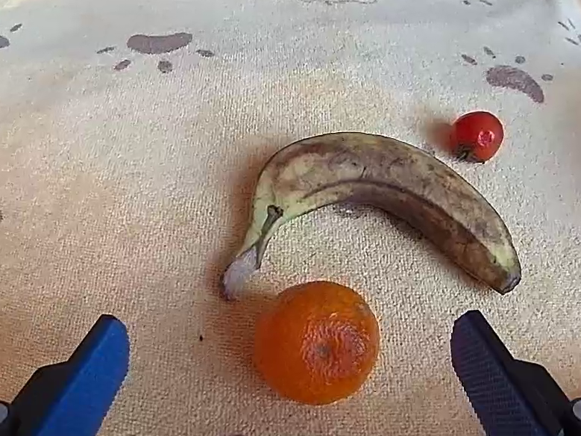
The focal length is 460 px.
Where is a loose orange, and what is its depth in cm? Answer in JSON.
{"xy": [315, 341], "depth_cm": 12.8}
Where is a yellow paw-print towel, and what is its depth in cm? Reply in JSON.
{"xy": [69, 147], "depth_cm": 20.9}
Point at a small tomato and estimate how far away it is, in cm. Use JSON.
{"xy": [477, 135], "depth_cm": 22.0}
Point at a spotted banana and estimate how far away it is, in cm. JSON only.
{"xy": [384, 186], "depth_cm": 18.9}
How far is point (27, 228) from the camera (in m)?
0.178
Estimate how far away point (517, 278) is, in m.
0.169
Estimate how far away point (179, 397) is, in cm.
14.2
